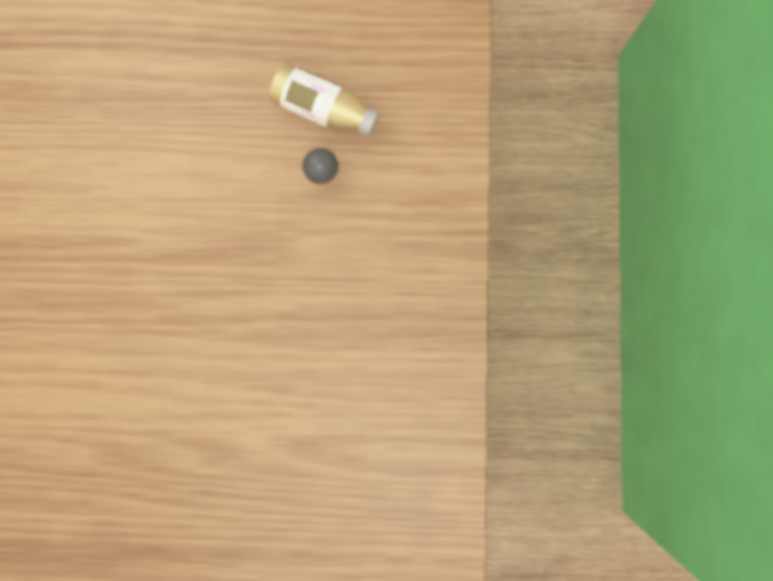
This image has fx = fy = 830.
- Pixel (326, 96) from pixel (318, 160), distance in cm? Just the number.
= 7.4
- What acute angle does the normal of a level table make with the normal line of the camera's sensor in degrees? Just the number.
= 4
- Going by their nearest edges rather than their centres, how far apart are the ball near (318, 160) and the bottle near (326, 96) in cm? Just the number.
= 2.4
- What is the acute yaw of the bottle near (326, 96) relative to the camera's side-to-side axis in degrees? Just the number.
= 25
